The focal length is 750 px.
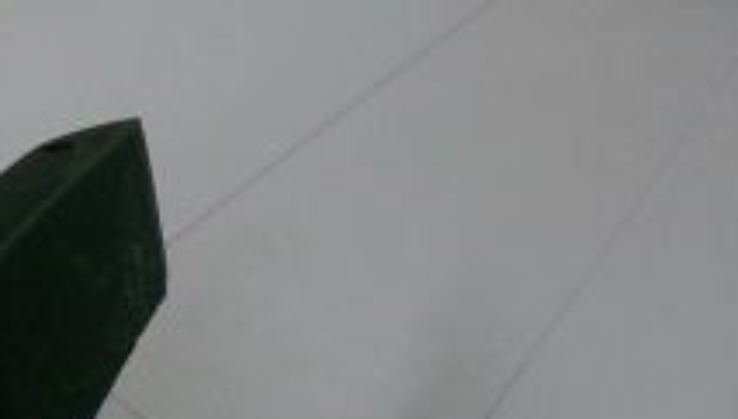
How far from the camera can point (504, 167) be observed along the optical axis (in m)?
0.23

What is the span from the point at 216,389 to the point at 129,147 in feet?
0.29

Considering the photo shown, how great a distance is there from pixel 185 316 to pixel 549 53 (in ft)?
0.54

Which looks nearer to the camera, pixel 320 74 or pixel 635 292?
pixel 635 292

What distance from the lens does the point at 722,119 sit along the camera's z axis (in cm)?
25.2

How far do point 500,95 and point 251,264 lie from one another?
108mm

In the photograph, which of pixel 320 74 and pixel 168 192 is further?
pixel 320 74

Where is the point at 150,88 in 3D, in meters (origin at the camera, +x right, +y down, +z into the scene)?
(-0.066, -0.037, 0.239)

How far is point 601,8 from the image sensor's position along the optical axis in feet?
0.98

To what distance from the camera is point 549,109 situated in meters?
0.25

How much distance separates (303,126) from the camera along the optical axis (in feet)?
0.76

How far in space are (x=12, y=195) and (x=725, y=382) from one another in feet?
0.53

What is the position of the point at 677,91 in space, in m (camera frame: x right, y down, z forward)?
(0.111, -0.042, 0.261)

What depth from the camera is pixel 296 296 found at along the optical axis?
0.19 meters

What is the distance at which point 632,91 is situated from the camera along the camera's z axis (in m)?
0.26

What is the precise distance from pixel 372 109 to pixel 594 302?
0.309ft

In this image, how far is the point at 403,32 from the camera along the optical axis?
10.75 inches

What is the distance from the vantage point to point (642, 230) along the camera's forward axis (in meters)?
0.21

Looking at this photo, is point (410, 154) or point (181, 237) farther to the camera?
point (410, 154)

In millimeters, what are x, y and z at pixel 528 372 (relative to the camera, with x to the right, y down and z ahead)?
(38, 39, 175)

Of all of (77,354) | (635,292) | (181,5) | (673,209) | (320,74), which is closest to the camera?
(77,354)

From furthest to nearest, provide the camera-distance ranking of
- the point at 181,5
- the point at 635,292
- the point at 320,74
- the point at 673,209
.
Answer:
the point at 181,5 → the point at 320,74 → the point at 673,209 → the point at 635,292

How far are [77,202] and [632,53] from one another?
242 millimetres
